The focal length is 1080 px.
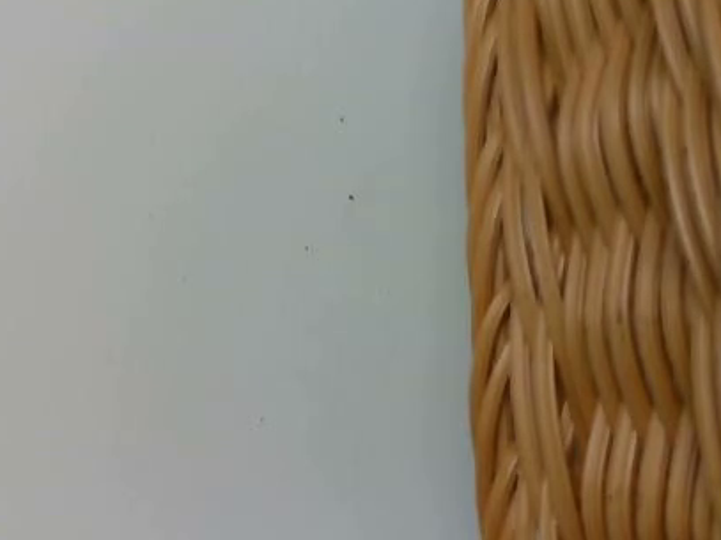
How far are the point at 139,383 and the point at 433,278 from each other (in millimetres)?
100

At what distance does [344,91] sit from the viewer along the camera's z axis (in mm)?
331

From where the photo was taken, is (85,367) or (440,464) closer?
(85,367)

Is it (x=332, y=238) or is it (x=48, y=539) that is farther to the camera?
(x=332, y=238)

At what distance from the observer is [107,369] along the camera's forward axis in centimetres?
28.6

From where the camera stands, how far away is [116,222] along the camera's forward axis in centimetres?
29.2

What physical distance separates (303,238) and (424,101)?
2.46 inches

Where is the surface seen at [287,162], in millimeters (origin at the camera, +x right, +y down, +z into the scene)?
(-21, -32, 319)

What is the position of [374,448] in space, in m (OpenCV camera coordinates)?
(0.004, 0.054, 0.323)

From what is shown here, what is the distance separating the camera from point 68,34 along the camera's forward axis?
0.955ft

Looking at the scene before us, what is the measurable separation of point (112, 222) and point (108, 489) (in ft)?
0.232

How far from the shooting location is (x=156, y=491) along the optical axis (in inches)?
11.40

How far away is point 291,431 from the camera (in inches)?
12.23

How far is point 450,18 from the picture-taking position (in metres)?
0.353

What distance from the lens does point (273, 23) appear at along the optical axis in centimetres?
32.1

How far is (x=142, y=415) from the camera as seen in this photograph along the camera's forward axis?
29.0 cm

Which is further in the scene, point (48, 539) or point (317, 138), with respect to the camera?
point (317, 138)

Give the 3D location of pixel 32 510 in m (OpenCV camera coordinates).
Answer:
(-0.083, 0.061, 0.273)

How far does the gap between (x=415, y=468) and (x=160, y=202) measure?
111 mm

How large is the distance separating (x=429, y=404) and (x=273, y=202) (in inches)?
3.12
